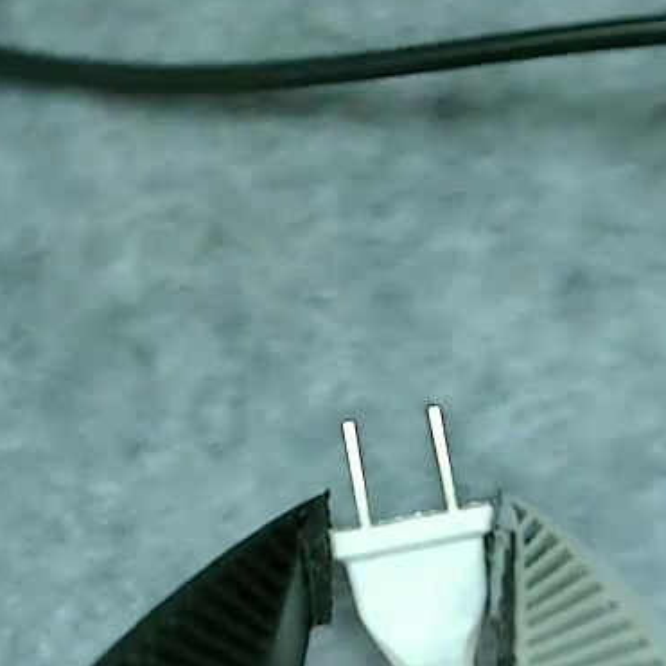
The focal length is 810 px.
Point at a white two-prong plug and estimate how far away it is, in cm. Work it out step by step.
Pixel: (422, 598)
Edges: (354, 598), (485, 601)
Span in the image = √((485 - 354)² + (601 - 598)²) = 131 px
Real span ≈ 1.8 cm
Depth = focal length × real span / span in the image = 810 × 1.8 / 131 = 11.1 cm
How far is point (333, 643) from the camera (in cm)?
11.9
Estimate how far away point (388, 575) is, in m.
0.114
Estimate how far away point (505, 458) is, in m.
0.108
